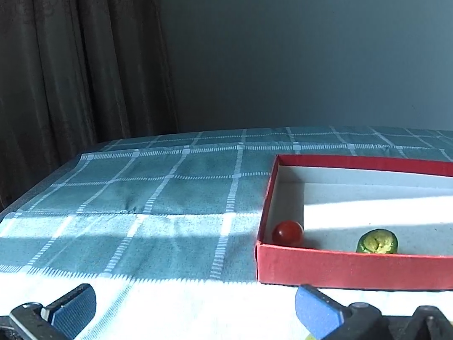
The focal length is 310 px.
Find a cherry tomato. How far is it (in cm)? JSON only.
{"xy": [287, 232], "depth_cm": 23.6}
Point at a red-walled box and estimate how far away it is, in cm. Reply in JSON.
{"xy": [390, 270], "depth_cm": 17.9}
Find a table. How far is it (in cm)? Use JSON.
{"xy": [162, 213], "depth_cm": 33.8}
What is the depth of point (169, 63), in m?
1.235
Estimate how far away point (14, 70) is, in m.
0.684
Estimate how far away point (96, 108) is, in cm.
94.1
